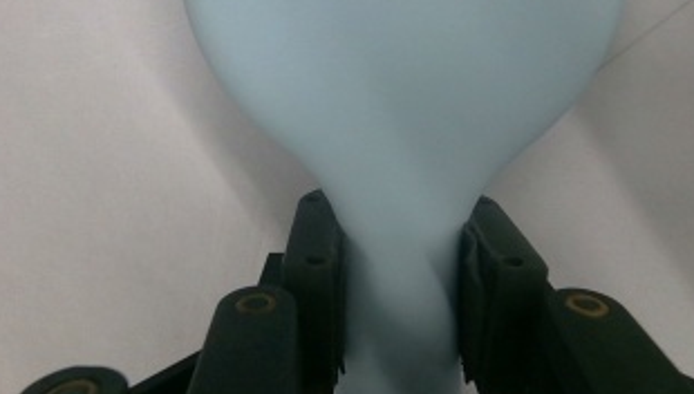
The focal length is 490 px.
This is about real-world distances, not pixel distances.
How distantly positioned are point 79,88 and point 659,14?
0.426 ft

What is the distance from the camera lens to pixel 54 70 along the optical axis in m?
0.11

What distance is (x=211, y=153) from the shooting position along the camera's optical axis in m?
0.11

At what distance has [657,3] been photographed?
10.8 centimetres

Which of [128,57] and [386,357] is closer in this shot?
[386,357]

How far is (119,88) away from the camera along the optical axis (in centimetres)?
10.9

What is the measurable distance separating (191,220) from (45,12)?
2.18 inches

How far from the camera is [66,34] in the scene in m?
0.11

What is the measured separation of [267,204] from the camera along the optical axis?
109mm

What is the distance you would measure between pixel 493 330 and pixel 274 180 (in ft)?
0.19

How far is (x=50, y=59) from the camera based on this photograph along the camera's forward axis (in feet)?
0.36

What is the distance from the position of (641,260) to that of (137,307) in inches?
4.51

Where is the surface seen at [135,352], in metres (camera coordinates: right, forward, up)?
(-0.048, 0.109, -0.035)

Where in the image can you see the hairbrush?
(401,117)

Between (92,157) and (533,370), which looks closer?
(533,370)

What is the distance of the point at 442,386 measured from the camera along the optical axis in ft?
0.27

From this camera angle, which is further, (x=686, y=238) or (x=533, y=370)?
(x=686, y=238)

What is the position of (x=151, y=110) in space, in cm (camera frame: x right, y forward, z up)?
(-4.3, 10.9, 1.9)
